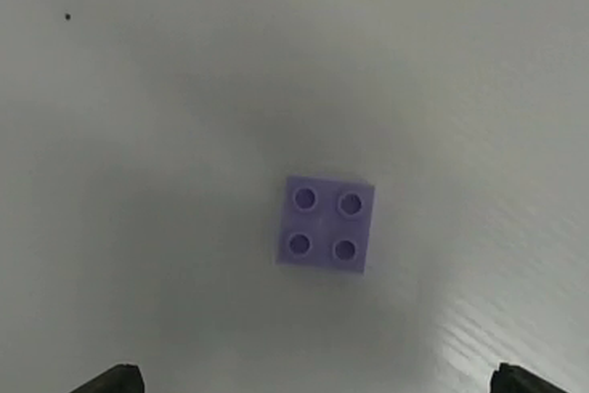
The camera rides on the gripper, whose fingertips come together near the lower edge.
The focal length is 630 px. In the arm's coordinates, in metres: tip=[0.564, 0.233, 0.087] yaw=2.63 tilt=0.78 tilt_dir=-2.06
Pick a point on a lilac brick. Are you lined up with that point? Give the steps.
Lilac brick: pixel (326, 214)
Going straight down, the gripper lands at: (322, 322)
Gap right in the image: about 0.002 m
Gap up in the image: about 0.041 m
Image right, in the arm's axes = (cos(yaw), sin(yaw)) = (cos(2.63), sin(2.63)) = (-0.872, 0.490)
Image up, in the arm's axes = (-sin(yaw), cos(yaw)) = (-0.490, -0.872)
Move = gap right * image right + gap up * image up = 0.002 * (-0.872, 0.490) + 0.041 * (-0.490, -0.872) = (-0.022, -0.035) m
Target = tip + move = (0.564, 0.233) + (-0.022, -0.035) = (0.542, 0.198) m
Distance to move = sqrt((-0.022)^2 + (-0.035)^2) = 0.041 m
Lined up (within 0.02 m)? 0.041 >= 0.02, so no
